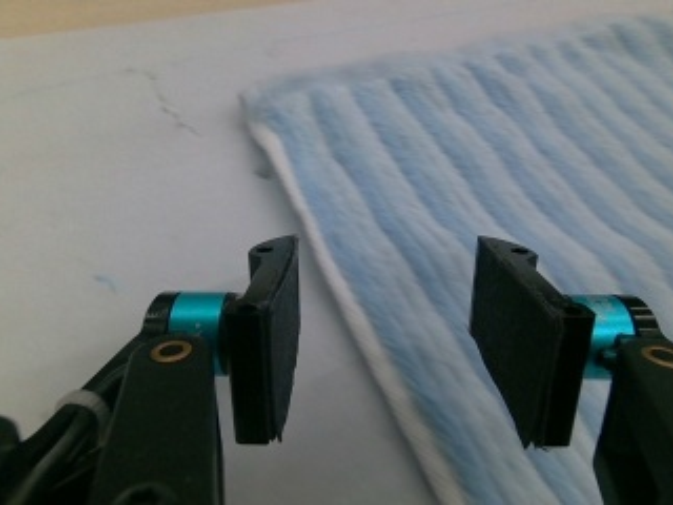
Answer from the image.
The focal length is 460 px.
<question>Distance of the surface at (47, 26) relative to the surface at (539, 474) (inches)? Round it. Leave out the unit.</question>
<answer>9</answer>
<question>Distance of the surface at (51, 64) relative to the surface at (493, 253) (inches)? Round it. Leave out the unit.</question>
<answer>7</answer>
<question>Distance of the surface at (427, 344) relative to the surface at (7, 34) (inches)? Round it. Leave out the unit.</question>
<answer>7</answer>
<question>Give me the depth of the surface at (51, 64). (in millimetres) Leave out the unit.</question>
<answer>164</answer>
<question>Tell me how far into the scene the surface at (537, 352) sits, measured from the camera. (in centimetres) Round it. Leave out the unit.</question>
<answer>8</answer>
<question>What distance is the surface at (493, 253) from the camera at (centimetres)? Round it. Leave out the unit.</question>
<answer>9</answer>
